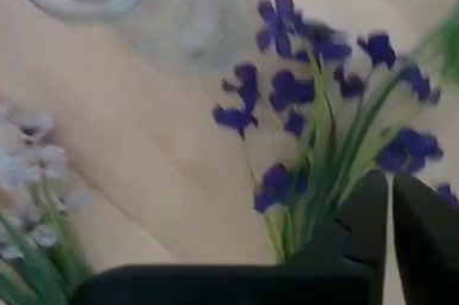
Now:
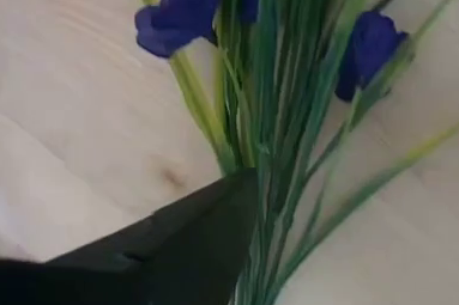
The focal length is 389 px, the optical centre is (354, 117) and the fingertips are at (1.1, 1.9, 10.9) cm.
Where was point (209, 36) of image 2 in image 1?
[281, 200]
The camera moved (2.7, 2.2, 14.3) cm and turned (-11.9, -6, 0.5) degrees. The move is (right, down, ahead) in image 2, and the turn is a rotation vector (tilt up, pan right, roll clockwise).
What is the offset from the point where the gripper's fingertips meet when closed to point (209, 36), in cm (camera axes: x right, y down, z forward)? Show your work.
Match in image 1: (281, 200)
Lens distortion: small
Without the rotation = (281, 200) rotated by (11.9, 6, -0.5) degrees = (324, 118)
Shift in x = 324 - 209 = 115 px
Pixels from centre = 324 - 354 = -30 px
Depth = (focal length * move right - pixels from centre * move ahead) / shift = (389 * 2.7 - (-30) * 14.3) / 115 = (1050.3 - (-429)) / 115 = 1479.3 / 115 = 12.9 cm
Right of the camera = (x - centre x) * depth / focal length = (209 - 354) * 12.9 / 389 = -4.8 cm
Down from the camera = (y - centre y) * depth / focal length = (36 - 117) * 12.9 / 389 = -2.7 cm
From the fingertips = (right, down, depth) - fingertips = (-4.8, -2.7, 12.9) - (1.1, 1.9, 10.9) = (-5.9, -4.6, 2.0) cm
Between the fingers? no
